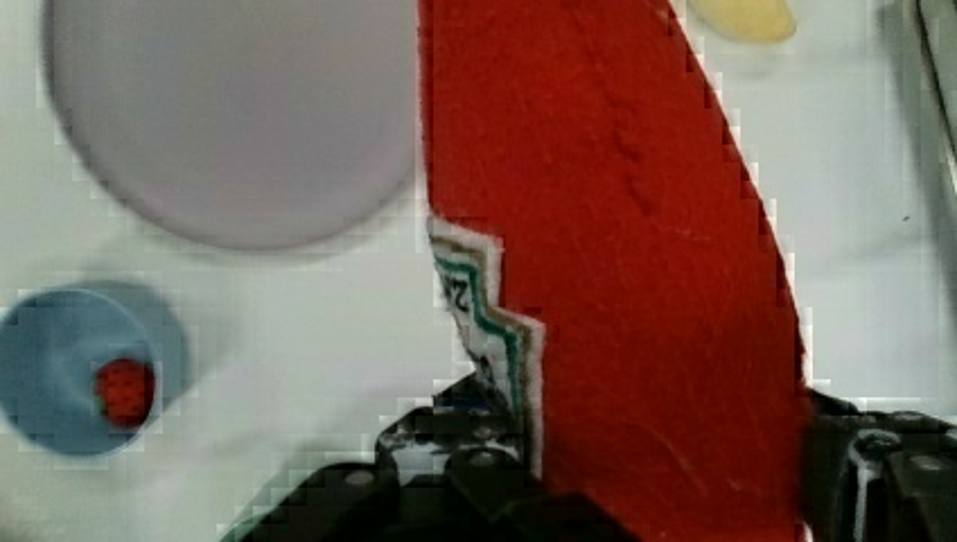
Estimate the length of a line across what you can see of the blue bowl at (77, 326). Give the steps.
Physical size ~ 10.2 cm
Opposite edges: (93, 283), (93, 455)
Size in the image = 455 - 283 = 172 px
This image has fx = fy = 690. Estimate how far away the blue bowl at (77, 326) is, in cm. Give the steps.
Distance from the camera = focal length * physical size / size in the image = 690 * 10.2 / 172 = 40.9 cm
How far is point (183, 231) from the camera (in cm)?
42.9
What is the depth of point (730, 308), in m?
0.139
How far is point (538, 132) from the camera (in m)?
0.136
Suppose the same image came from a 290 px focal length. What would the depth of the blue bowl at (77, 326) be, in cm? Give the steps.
Distance from the camera = focal length * physical size / size in the image = 290 * 10.2 / 172 = 17.2 cm
